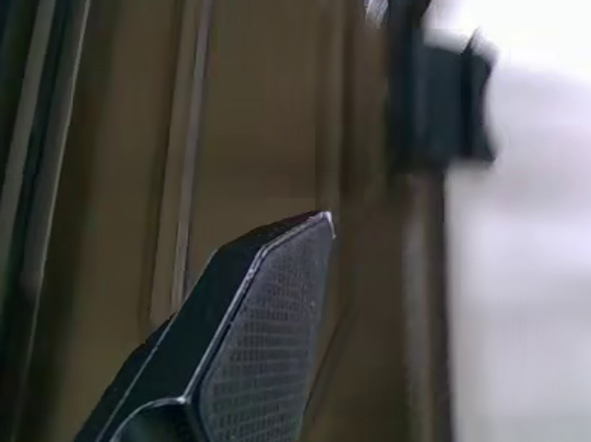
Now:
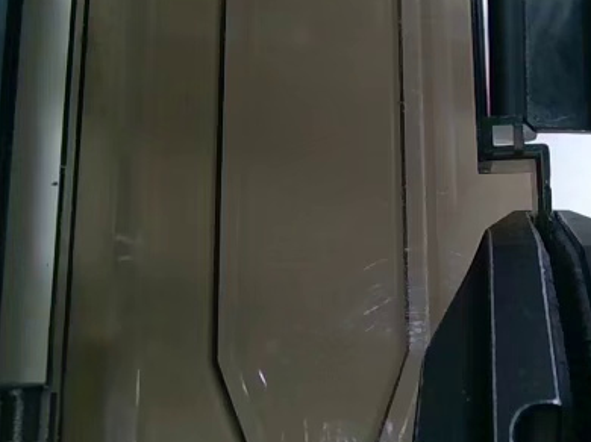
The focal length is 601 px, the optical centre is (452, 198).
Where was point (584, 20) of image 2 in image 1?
moved
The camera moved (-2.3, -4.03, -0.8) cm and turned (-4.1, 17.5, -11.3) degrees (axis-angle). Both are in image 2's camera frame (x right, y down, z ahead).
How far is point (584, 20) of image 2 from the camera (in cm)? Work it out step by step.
Same point in image 1: it moved, so can't triangulate
Estimated depth ~ 11.1 cm
